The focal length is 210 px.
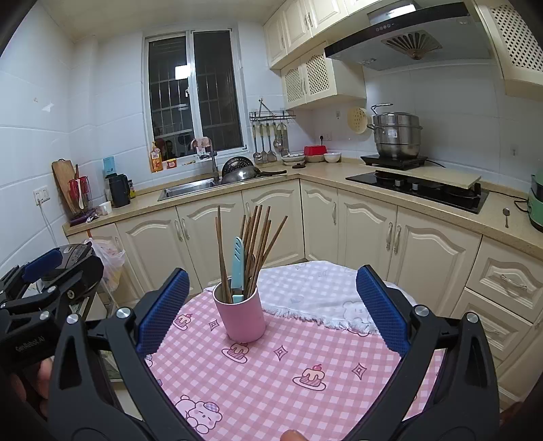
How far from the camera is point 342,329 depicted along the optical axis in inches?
13.42

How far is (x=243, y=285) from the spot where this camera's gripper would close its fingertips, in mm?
255

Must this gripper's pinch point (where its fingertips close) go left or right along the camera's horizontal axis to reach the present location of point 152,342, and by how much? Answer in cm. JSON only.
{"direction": "left", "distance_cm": 5.1}

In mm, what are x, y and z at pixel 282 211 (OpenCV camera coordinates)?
(64, 19, 1498)

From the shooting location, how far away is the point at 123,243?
1073 millimetres

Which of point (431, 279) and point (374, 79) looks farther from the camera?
point (374, 79)

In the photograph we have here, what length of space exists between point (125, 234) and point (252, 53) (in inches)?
73.99

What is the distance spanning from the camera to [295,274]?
534mm

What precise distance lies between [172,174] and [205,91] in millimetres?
813

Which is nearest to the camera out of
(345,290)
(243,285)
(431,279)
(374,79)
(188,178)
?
(243,285)

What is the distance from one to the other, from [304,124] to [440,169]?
1.455 metres

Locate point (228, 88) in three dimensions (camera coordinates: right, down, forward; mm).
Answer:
(-423, -1132, 1709)

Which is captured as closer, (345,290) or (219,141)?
(345,290)

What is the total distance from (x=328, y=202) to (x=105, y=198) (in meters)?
1.697

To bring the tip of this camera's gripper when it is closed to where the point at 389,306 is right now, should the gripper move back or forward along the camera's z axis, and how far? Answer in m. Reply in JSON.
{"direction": "back", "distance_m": 0.057}

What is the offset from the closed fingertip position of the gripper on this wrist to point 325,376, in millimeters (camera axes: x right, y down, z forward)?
(83, 234, 121)

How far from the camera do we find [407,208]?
28.88 inches

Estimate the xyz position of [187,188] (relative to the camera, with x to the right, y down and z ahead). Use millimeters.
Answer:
(-642, -150, 1478)

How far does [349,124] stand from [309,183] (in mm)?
673

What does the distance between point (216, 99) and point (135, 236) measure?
1.364m

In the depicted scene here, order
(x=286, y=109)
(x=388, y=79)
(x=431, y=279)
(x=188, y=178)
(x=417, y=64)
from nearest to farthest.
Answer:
(x=431, y=279) < (x=417, y=64) < (x=388, y=79) < (x=188, y=178) < (x=286, y=109)

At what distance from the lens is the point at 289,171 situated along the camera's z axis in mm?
1575

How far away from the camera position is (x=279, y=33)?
1356 mm

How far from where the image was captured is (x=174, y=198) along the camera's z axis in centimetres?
118.5

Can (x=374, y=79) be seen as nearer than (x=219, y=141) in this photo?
Yes

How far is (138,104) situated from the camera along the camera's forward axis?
1333mm

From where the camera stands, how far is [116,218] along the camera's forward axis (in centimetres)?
102.7
